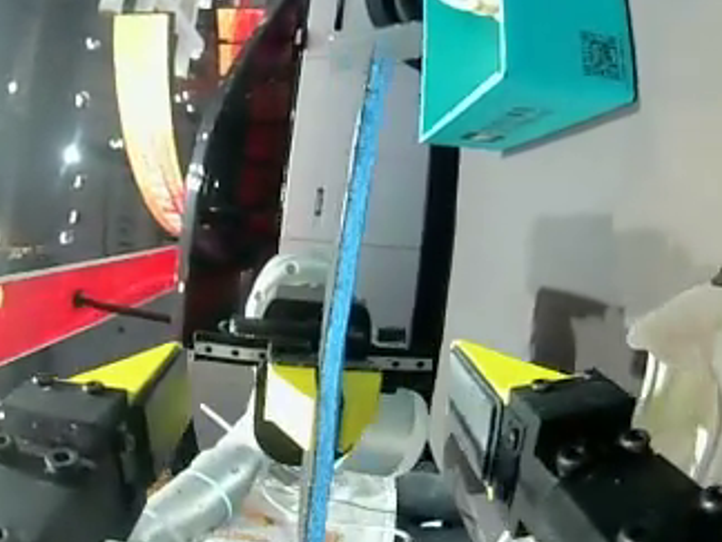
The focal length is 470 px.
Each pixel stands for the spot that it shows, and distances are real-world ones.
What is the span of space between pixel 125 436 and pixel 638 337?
8.59 inches

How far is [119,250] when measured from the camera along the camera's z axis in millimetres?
6474

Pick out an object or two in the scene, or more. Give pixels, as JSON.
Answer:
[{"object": "insole", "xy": [707, 380]}]

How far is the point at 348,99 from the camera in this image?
2.550 m

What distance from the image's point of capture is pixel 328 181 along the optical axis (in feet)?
8.538

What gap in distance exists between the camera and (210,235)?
2685 mm

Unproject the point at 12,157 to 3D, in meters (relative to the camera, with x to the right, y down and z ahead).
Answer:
(-4.404, -1.244, 4.678)

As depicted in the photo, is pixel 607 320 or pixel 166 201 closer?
pixel 607 320

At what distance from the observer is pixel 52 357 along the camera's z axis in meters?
5.844

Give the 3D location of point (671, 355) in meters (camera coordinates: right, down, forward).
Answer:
(0.148, 0.048, 0.189)

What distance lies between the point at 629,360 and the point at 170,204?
647.9 cm

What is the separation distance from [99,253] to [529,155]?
23.164 ft

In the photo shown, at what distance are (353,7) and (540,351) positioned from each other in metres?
2.542

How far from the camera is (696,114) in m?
0.281

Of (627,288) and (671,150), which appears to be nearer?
(671,150)

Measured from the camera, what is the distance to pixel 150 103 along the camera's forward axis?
569.6cm

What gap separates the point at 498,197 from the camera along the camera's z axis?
2.445ft
